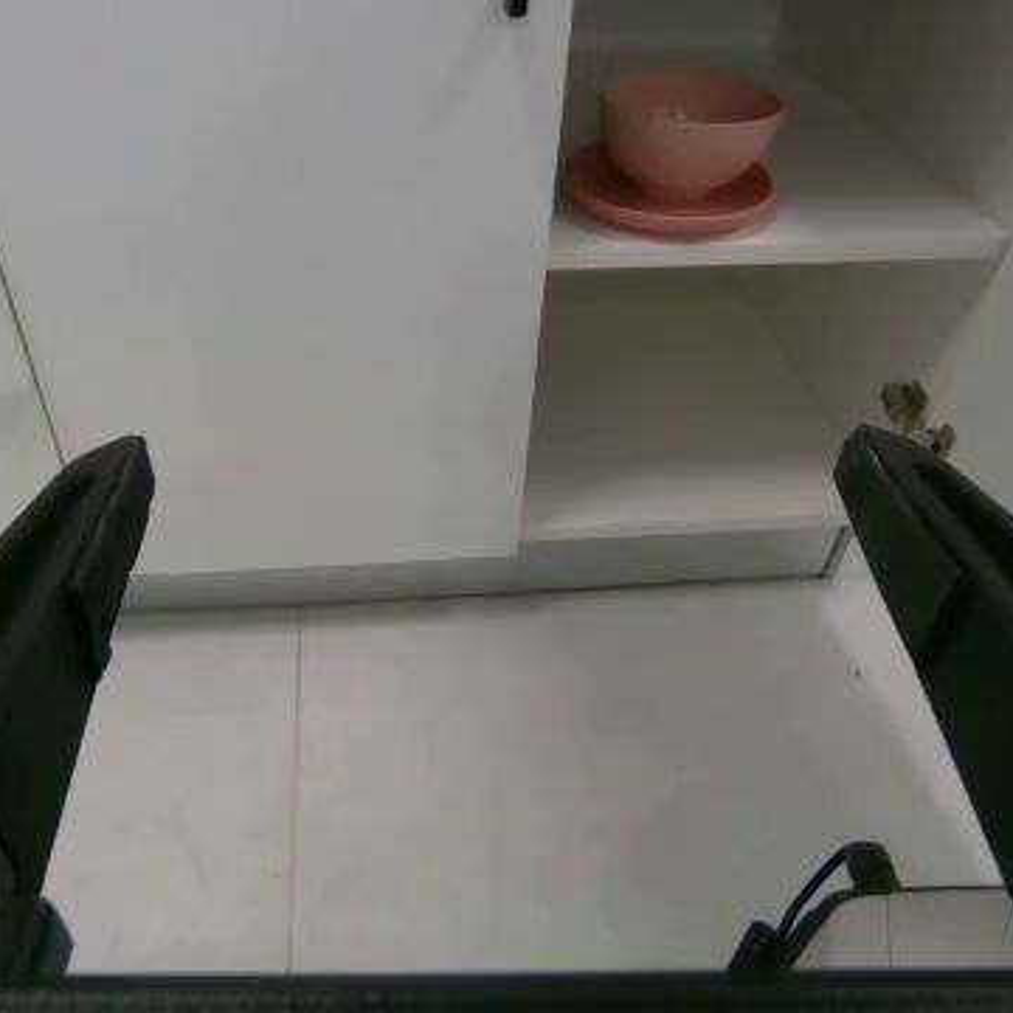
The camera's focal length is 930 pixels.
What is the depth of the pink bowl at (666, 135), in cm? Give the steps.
Actual size ≈ 12.8 cm
Edge pixels: (603, 135), (772, 135)
Size in pixels = 772 - 603 = 169 px
Depth = focal length · actual size / size in pixels = 930 · 12.8 / 169 = 70.4 cm
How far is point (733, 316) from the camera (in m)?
1.104
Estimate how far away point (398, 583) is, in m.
0.946
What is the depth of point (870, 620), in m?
0.954
